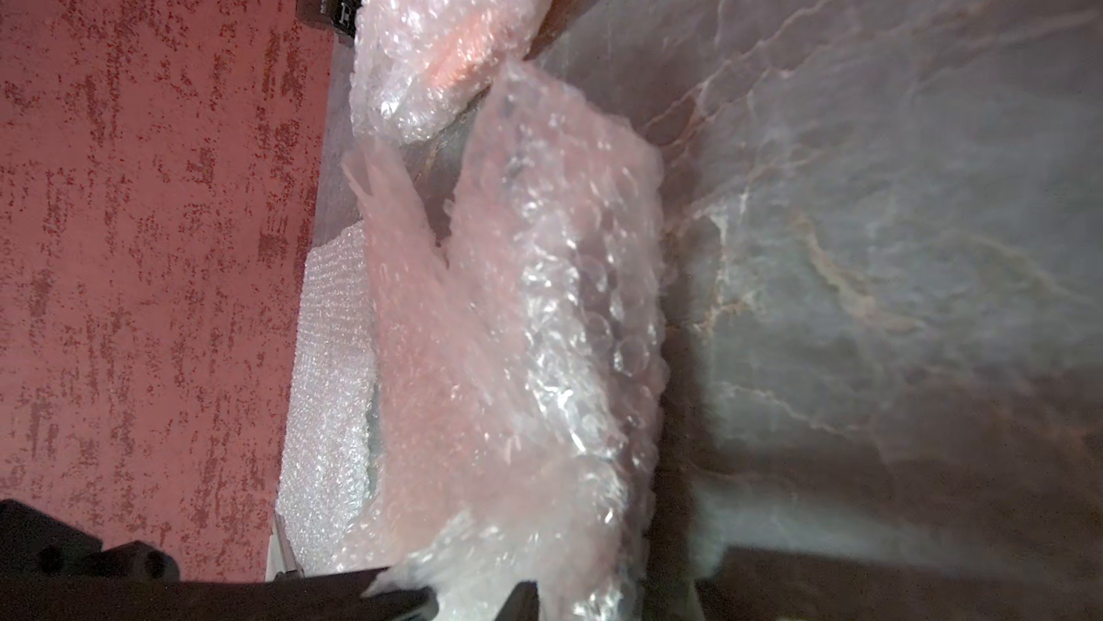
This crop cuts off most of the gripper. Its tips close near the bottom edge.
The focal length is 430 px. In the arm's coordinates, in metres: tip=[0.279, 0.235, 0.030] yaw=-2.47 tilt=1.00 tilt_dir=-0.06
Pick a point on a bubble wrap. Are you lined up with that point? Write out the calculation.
Bubble wrap: pixel (436, 38)
Going straight down, the gripper lands at: (666, 589)
Error right in the picture ≈ -0.077 m
Error up in the picture ≈ 0.173 m
Picture right, in the arm's axes = (cos(yaw), sin(yaw)) = (cos(-2.47), sin(-2.47)) = (-0.783, -0.622)
Picture up, in the arm's axes = (-sin(yaw), cos(yaw)) = (0.622, -0.783)
Move = error right * picture right + error up * picture up = -0.077 * (-0.783, -0.622) + 0.173 * (0.622, -0.783) = (0.168, -0.088) m
Goal = tip + move = (0.279, 0.235) + (0.168, -0.088) = (0.447, 0.147) m
Distance to move = sqrt(0.168^2 + (-0.088)^2) = 0.190 m
Lined up (within 0.02 m)? 0.190 >= 0.02, so no
